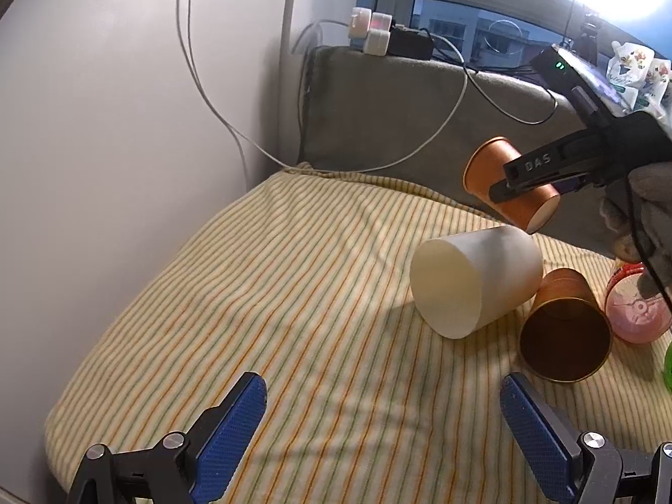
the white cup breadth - 6.7 cm
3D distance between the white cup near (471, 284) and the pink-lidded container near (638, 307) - 19.6 cm
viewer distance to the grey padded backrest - 39.4 cm
